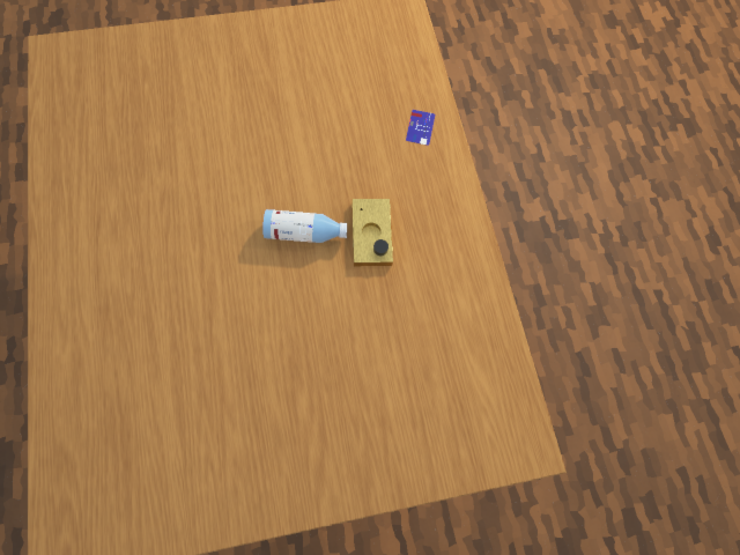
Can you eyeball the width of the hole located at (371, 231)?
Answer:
approx. 40 millimetres
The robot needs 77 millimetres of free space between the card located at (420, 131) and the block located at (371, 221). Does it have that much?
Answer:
yep
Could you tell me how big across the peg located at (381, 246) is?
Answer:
approx. 30 millimetres
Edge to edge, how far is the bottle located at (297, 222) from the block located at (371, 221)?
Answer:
approx. 12 millimetres
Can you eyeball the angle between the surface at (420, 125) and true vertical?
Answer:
approx. 90°
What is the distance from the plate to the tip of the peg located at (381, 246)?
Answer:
approx. 15 millimetres
